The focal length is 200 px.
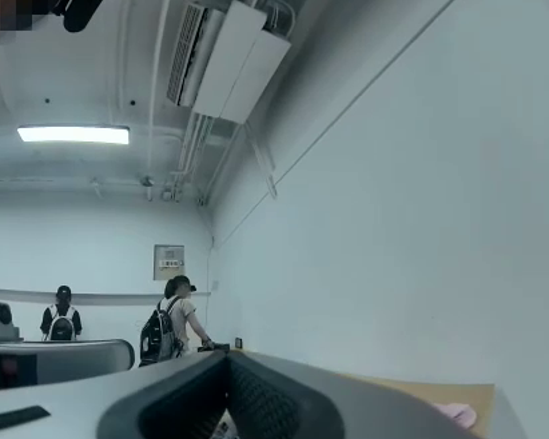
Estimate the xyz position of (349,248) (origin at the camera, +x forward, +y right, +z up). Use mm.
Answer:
(1103, 410, -152)

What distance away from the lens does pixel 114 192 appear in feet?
8.52

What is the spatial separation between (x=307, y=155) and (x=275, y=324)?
1.33 metres

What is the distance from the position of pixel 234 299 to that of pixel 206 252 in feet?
3.65

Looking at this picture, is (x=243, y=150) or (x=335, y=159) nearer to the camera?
(x=335, y=159)

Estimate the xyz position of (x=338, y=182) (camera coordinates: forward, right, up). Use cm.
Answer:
(121.9, 37.9, 22.2)

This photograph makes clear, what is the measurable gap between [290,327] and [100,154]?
3.17 meters

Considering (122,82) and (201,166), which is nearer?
(122,82)

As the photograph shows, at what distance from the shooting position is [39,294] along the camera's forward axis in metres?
1.47

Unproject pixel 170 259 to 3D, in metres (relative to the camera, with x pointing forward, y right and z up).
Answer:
(2.717, -1.556, -0.586)

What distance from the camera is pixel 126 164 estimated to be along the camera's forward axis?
8.092 feet

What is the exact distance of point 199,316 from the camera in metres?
2.62

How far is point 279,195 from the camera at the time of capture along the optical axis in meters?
1.71

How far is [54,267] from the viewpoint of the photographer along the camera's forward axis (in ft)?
5.59

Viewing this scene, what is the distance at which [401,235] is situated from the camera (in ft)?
2.88

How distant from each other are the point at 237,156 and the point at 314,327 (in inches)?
84.67

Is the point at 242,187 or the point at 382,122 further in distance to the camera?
the point at 242,187

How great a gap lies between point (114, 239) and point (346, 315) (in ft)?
9.99

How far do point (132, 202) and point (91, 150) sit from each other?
102.2cm

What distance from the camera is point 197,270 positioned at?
2.88 meters

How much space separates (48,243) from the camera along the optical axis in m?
1.75

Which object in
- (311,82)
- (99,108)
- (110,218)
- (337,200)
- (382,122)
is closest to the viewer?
(382,122)

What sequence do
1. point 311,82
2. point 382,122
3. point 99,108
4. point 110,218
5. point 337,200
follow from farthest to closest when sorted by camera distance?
1. point 110,218
2. point 99,108
3. point 311,82
4. point 337,200
5. point 382,122
